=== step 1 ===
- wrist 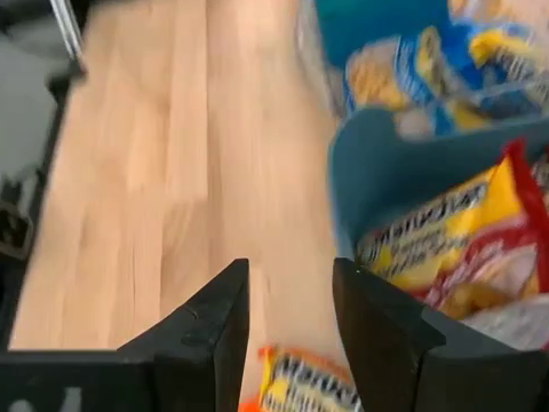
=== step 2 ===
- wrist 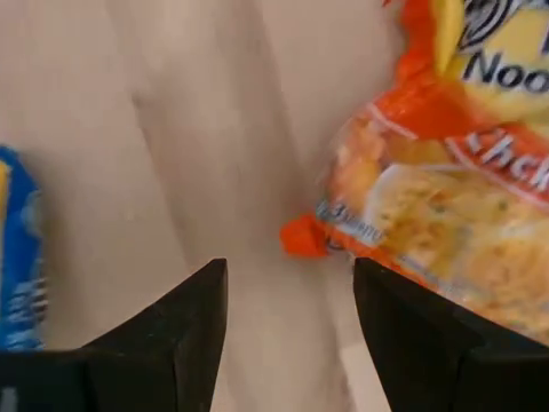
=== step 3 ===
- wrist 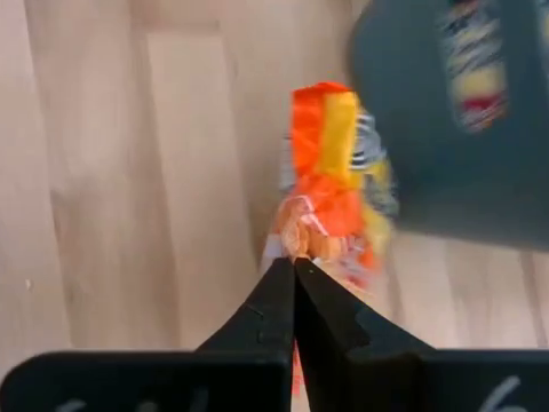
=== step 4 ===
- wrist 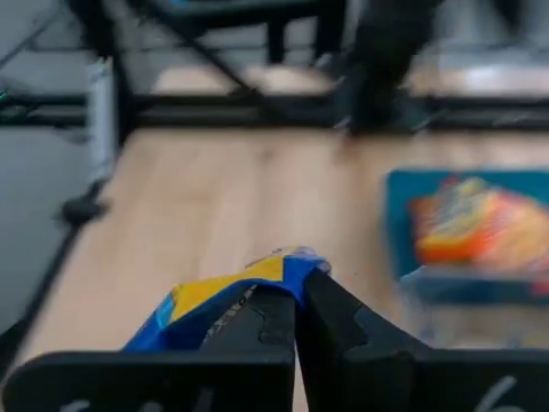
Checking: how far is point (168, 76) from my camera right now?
0.651 metres
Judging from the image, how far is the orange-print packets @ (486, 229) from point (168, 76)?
0.553 metres
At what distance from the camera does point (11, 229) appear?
1.522 metres
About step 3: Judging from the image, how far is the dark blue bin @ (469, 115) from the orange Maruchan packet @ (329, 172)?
0.074 metres
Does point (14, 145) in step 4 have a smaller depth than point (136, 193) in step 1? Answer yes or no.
No
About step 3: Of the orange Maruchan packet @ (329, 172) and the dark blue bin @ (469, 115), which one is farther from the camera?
The dark blue bin
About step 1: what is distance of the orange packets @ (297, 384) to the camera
0.238 metres
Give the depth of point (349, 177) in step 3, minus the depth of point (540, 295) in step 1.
-0.065 metres
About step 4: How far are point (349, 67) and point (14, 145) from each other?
2.040 metres
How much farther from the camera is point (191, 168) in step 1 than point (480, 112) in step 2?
0.276 metres
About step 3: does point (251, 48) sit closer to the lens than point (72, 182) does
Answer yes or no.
No
